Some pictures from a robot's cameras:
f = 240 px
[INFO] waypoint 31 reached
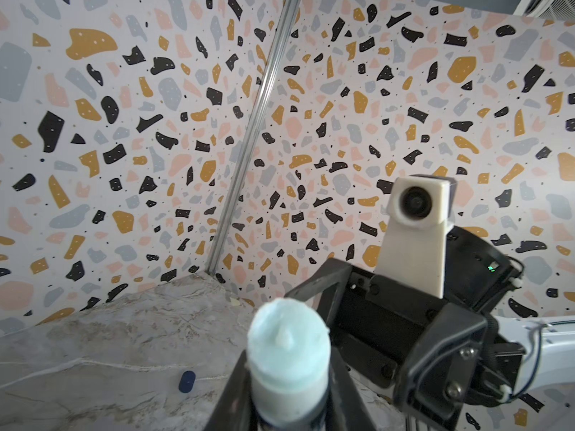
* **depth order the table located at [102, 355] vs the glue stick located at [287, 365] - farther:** table
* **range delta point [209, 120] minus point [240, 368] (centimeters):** 57.7
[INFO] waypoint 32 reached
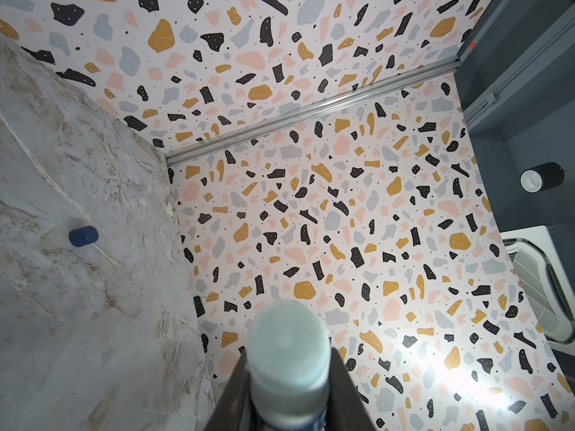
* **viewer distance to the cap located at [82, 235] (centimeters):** 36.1
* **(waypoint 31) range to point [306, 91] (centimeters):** 75.0
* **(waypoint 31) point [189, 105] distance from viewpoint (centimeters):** 59.2
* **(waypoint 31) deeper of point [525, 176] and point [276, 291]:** point [276, 291]
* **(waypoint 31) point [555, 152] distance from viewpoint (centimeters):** 53.5
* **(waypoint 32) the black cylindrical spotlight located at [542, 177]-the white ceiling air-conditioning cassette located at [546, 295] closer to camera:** black cylindrical spotlight
